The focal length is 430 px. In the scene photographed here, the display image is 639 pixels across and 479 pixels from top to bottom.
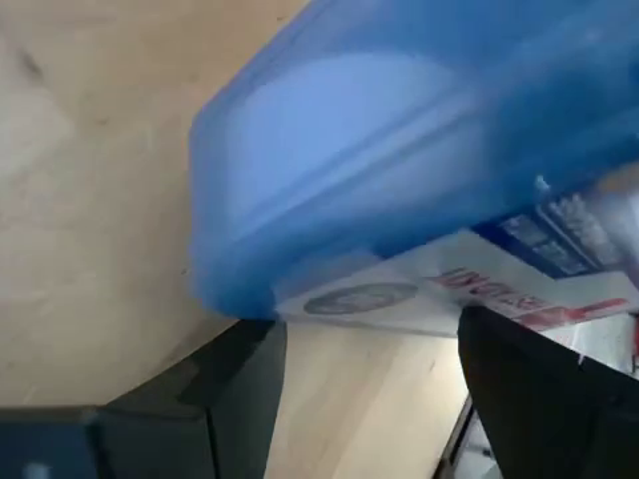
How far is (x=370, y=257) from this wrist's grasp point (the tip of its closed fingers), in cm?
4.6

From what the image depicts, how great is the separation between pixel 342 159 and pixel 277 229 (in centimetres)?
1.5

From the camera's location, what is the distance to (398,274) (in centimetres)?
7.5

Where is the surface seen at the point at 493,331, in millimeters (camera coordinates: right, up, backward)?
(35, -19, -86)

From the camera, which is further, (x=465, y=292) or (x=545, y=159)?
(x=465, y=292)

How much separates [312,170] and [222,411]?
0.123 feet

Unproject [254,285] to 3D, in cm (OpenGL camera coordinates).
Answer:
(-1.1, -0.8, -7.7)

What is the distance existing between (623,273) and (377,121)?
0.07 metres

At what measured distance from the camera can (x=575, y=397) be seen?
0.201ft

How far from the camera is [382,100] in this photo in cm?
6.0

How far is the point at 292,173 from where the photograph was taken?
0.221 feet

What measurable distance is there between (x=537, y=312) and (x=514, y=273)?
43mm

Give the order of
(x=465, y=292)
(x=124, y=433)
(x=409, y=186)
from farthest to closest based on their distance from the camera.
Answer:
(x=465, y=292)
(x=409, y=186)
(x=124, y=433)

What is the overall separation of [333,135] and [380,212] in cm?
1.4

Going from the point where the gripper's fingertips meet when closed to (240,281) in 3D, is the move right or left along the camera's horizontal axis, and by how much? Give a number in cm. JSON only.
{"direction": "left", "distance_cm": 2.8}

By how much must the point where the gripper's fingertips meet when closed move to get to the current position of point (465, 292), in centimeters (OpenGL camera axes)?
(1.7, 0.9, 2.0)

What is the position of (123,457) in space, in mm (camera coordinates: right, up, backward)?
(-17, -19, -38)

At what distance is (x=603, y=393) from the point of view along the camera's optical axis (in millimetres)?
60

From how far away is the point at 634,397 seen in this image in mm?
59

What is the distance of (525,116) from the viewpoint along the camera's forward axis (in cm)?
5.0

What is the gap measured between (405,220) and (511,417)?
47 mm

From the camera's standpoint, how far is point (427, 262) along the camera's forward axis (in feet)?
0.23

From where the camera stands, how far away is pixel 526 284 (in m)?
0.09

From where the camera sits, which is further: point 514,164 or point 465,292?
point 465,292

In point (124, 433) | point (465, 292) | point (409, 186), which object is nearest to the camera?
point (124, 433)

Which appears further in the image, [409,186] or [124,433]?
[409,186]
